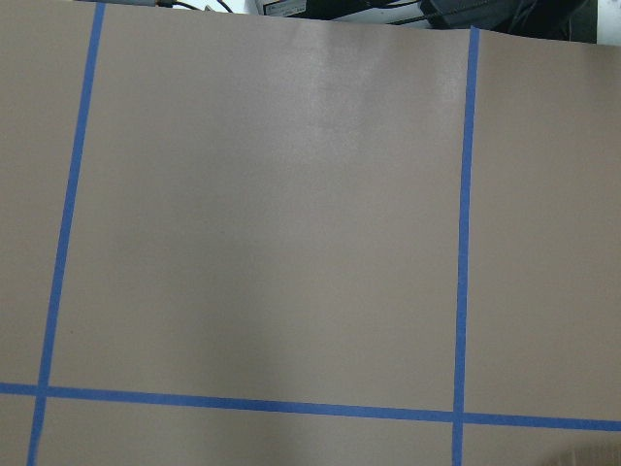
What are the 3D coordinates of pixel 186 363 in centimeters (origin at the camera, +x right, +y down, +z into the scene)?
(-12.0, 12.8, 43.3)

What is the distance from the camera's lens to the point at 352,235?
17.84 inches

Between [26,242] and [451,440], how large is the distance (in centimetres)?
46.0

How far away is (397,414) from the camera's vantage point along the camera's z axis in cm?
43.4

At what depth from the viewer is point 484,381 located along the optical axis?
440 millimetres

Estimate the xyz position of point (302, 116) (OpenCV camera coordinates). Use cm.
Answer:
(-0.9, -12.0, 46.6)

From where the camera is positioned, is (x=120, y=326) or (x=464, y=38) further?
(x=464, y=38)

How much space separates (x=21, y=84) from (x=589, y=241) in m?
0.608

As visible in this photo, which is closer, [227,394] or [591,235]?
[227,394]

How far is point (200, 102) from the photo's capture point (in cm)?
46.5

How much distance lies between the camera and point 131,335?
43.5 cm

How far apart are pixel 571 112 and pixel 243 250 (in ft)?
1.231

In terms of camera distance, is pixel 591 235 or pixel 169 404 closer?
pixel 169 404

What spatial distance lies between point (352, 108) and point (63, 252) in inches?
12.85

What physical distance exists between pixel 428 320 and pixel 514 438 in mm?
139

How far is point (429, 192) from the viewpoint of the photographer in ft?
1.511

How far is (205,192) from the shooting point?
0.454 m

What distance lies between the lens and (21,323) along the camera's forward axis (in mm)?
433

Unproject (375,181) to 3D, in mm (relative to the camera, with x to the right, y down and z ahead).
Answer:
(66, -52, 461)

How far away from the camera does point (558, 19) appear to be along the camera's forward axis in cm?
51.2

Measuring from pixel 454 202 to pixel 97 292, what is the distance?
0.369 meters
